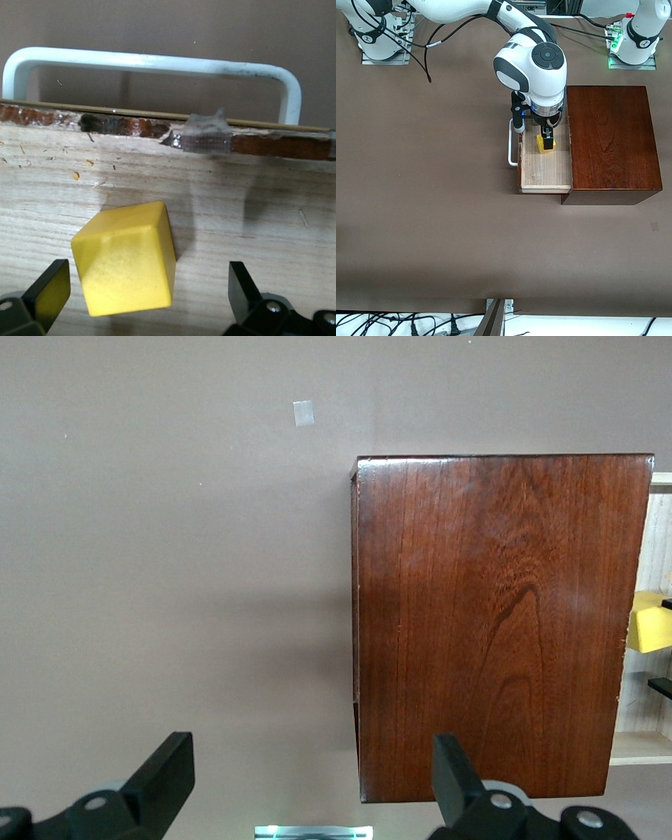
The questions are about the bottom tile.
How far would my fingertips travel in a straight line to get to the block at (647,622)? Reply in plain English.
425 mm away.
